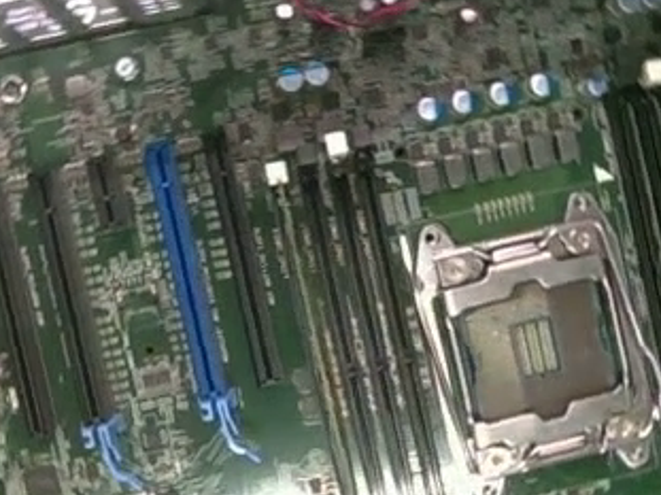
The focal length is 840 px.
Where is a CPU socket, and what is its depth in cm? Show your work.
Position in the image: (545, 360)
Endpoints: (517, 234), (564, 459)
Apparent size = sqrt((564 - 517)**2 + (459 - 234)**2) = 230 px
Physical size ~ 8.3 cm
Depth = focal length * physical size / apparent size = 840 * 8.3 / 230 = 30.3 cm
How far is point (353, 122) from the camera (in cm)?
30.1
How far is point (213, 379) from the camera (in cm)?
28.9
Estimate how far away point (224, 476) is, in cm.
29.9
